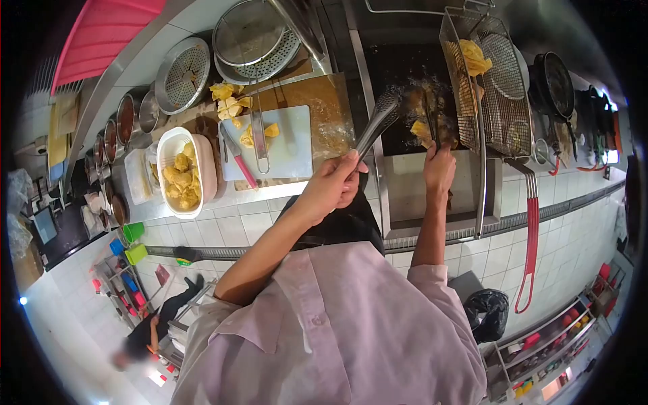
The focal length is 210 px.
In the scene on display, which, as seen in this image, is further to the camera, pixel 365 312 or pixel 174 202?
pixel 174 202

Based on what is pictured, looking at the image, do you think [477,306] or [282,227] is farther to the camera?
[477,306]

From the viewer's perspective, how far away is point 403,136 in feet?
1.93

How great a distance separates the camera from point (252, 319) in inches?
8.75

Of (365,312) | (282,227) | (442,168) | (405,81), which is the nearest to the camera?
(365,312)

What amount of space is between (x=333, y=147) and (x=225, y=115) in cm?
31.7

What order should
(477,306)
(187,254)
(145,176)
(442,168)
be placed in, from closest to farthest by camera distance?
(442,168), (145,176), (477,306), (187,254)

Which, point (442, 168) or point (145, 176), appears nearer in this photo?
point (442, 168)

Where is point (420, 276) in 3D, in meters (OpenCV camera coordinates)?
(0.205, 0.159, 0.389)

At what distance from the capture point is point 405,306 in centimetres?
24.9

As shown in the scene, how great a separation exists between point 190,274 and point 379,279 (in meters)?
2.40

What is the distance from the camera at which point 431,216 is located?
421 mm

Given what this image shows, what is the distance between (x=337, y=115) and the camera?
490 mm

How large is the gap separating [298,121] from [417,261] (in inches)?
17.74

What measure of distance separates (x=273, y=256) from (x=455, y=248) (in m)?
1.59

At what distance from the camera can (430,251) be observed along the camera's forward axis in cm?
40.0

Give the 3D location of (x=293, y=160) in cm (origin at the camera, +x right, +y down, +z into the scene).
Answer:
(-8.4, -11.2, 55.0)

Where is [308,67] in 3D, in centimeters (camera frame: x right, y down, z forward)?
(-4.2, -35.8, 46.3)

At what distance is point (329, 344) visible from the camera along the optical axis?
0.18 metres

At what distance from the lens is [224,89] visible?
0.47 metres

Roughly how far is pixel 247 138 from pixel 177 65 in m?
0.42

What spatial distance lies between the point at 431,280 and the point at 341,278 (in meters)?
0.23

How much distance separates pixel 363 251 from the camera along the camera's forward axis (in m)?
0.34
